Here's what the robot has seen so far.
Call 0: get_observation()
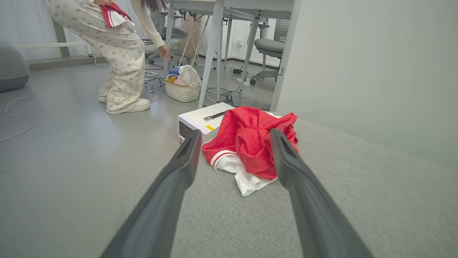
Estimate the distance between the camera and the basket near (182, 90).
140.2 centimetres.
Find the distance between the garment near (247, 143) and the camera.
30.8 centimetres.
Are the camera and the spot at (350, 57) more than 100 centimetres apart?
No.
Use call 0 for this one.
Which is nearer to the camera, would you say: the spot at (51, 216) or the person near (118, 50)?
The spot at (51, 216).
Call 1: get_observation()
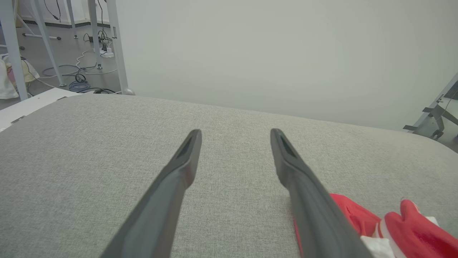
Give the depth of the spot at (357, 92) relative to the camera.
62.6 centimetres.
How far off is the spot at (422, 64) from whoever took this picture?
55.7 centimetres.
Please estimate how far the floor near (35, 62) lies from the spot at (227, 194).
192.1 centimetres.
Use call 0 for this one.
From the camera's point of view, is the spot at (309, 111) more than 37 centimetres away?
Yes.
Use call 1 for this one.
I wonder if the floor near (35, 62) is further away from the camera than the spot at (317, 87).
Yes.
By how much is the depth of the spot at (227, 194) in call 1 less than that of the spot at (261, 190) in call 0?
6.8 centimetres.
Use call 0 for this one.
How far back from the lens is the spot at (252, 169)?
28.2 centimetres.
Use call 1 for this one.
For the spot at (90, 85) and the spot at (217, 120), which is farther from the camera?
The spot at (90, 85).
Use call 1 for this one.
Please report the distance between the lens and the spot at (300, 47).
54.7 centimetres.
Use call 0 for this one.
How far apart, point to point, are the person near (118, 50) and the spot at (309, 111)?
108.3 centimetres.
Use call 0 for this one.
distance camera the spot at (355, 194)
28.6 centimetres.
